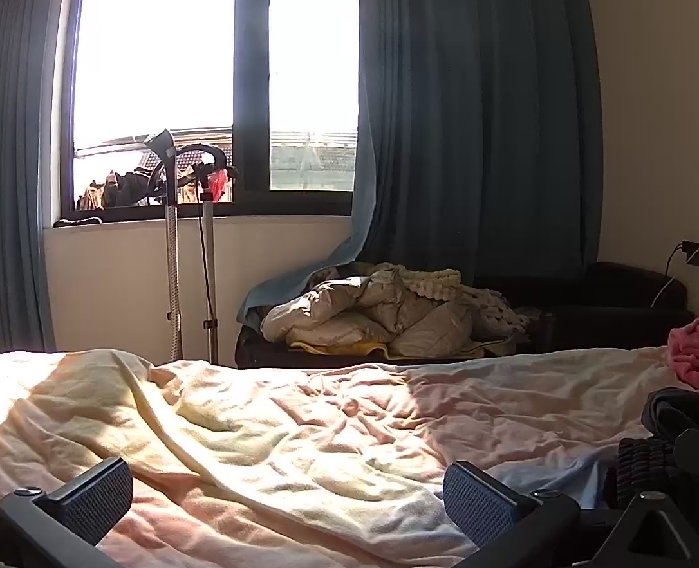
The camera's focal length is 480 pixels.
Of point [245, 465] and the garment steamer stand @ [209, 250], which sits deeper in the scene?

The garment steamer stand @ [209, 250].

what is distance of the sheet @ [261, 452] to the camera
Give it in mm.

About 481 millimeters.

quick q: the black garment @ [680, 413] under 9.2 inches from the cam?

Nope.

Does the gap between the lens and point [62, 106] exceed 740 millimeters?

Yep.

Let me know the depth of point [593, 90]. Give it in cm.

About 195.2 centimeters.

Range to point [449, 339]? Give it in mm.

About 1372 millimeters.

